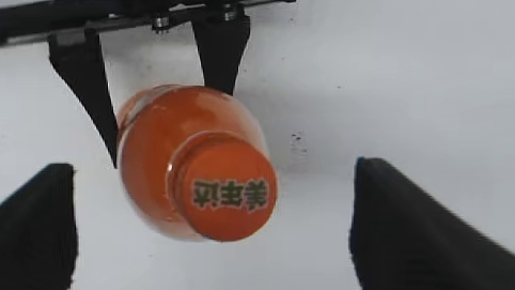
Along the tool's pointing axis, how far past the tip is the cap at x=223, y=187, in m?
I'd say 0.029m.
